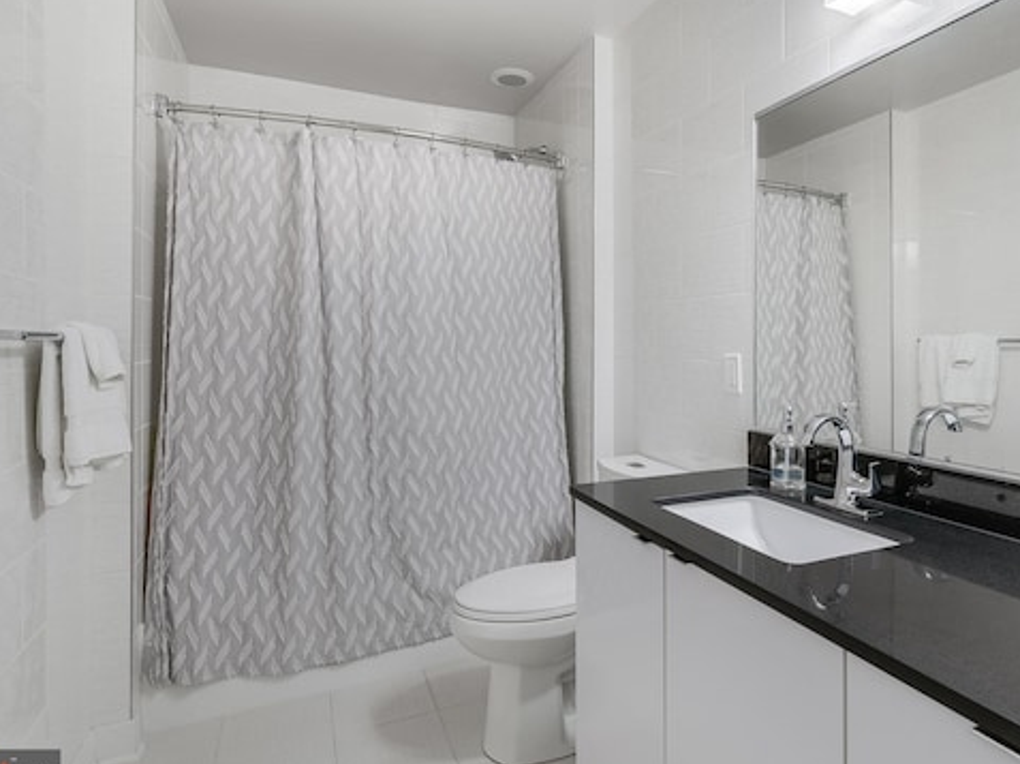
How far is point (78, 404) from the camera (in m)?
1.308
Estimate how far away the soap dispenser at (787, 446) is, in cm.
147.0
